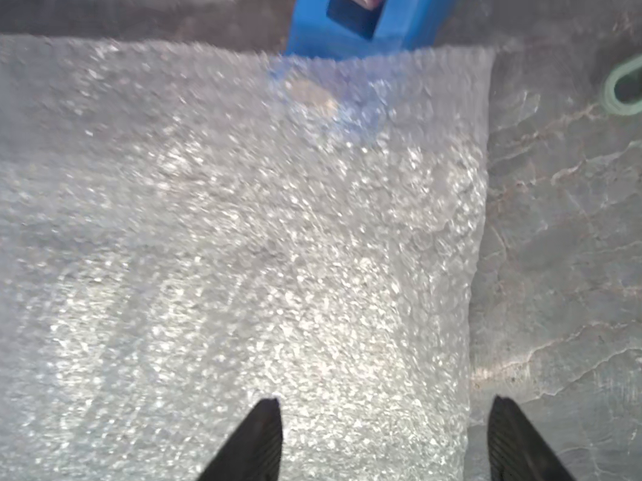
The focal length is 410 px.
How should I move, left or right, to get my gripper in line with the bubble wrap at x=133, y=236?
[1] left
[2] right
[1] left
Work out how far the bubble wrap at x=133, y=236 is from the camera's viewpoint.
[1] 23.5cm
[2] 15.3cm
[1] 23.5cm
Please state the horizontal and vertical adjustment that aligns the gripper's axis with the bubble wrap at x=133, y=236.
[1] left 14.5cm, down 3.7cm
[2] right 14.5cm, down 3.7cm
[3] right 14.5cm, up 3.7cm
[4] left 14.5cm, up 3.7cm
[1] left 14.5cm, down 3.7cm
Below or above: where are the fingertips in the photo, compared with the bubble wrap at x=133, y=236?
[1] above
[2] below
[2] below
